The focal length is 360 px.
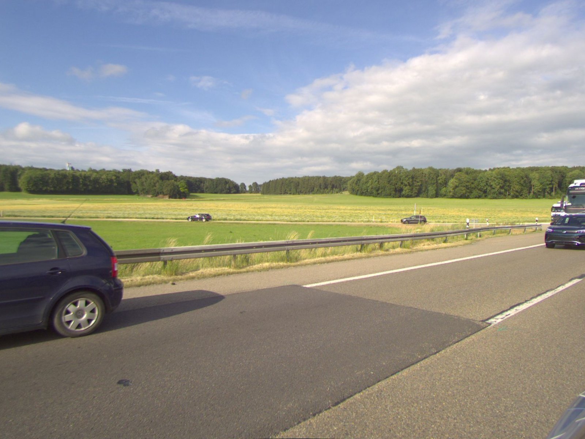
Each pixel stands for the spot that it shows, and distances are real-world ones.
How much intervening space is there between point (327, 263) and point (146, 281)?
5605 mm

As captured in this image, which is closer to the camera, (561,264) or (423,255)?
(561,264)

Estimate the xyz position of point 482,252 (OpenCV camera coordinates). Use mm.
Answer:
(7883, 1331, 14902)

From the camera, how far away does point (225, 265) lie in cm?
1022

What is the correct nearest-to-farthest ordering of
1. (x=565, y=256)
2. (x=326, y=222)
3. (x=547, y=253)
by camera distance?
(x=565, y=256) < (x=547, y=253) < (x=326, y=222)

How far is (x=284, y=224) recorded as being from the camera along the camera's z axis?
2482 inches

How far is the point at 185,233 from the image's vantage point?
1734 inches

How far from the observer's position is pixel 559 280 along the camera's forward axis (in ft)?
27.7

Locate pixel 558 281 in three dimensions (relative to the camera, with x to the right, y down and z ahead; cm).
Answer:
(608, 137, 820)

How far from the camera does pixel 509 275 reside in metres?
9.16

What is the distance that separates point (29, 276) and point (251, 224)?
59.9 meters

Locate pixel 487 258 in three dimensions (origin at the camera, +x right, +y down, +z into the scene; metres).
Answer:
(7.09, 1.35, 13.08)

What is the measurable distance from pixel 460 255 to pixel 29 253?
44.2 feet

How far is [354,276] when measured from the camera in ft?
30.4

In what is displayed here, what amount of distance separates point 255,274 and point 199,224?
56902 mm

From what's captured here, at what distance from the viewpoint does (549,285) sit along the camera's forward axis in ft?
25.4

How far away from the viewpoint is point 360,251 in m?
14.2

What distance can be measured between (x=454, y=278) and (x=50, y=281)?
808 centimetres

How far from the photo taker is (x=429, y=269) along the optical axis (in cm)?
1034

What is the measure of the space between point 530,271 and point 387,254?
5.25m

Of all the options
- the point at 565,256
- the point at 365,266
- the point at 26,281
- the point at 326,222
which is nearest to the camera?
the point at 26,281

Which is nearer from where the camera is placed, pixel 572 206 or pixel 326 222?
pixel 572 206

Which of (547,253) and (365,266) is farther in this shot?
(547,253)
